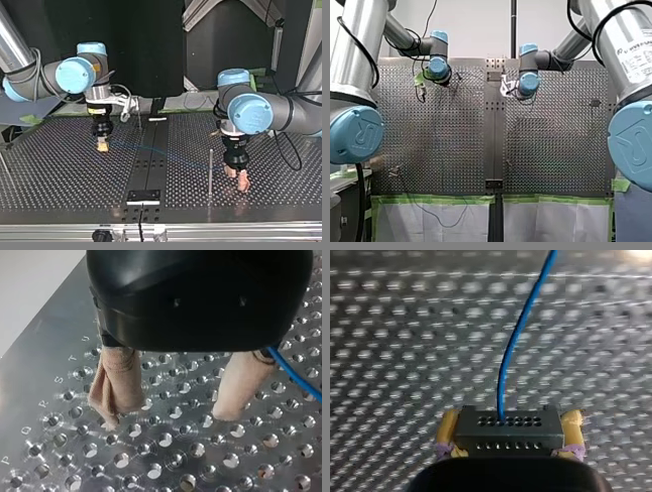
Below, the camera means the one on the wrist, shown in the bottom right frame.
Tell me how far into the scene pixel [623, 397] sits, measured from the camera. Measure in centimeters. 26.6 cm.
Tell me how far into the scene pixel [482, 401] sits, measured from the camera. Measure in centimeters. 28.2 cm.
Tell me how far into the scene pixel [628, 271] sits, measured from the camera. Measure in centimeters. 22.3 cm.
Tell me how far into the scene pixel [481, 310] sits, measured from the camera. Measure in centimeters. 24.6 cm.
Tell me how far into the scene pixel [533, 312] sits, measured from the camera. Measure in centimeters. 24.3 cm.
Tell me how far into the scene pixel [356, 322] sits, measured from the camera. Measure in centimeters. 26.1 cm.
